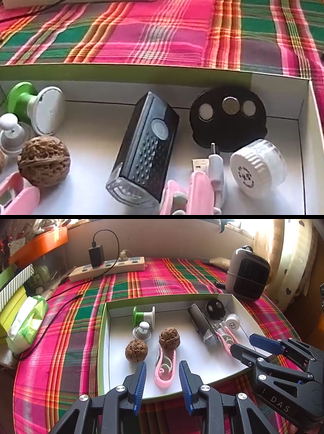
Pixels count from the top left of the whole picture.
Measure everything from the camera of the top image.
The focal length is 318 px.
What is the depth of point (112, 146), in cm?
19.7
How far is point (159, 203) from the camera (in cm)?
15.9
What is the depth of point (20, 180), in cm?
16.8
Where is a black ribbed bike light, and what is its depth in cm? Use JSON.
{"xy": [145, 157], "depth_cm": 16.1}
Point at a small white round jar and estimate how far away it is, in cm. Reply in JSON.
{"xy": [259, 167], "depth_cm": 15.1}
